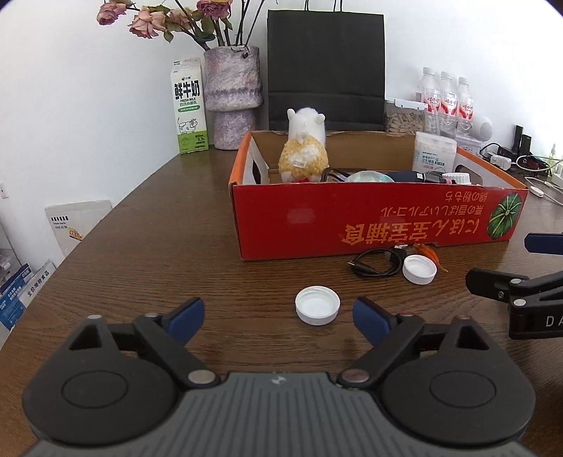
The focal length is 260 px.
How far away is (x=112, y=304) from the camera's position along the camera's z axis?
0.18 m

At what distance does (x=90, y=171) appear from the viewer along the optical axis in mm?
705

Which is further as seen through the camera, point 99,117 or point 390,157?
point 99,117

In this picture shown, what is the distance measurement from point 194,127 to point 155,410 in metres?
0.61

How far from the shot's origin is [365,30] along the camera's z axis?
1.322 ft

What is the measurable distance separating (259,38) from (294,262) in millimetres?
573

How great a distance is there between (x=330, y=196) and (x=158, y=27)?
1.568 feet

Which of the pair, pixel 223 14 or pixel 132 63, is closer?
pixel 223 14

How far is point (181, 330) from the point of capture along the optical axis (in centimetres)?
11.1

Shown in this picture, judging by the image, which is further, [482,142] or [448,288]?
[482,142]

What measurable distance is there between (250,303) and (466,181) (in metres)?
0.28

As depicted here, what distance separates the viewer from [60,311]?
0.552 ft

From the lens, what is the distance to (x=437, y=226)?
21.3cm

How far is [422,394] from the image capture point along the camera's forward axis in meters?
0.05

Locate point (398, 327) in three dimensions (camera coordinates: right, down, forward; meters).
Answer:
(0.044, 0.034, 0.086)

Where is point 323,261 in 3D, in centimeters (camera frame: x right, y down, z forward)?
(3.8, 2.2, 22.2)

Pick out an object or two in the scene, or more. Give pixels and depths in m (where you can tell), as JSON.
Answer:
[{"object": "red cardboard box", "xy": [369, 221], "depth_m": 0.205}, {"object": "black paper bag", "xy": [325, 70], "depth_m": 0.464}, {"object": "milk carton", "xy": [188, 105], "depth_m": 0.523}, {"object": "coiled black cable", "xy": [378, 264]}, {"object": "plush alpaca", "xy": [304, 150], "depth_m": 0.263}]

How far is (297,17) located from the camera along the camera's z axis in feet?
1.34
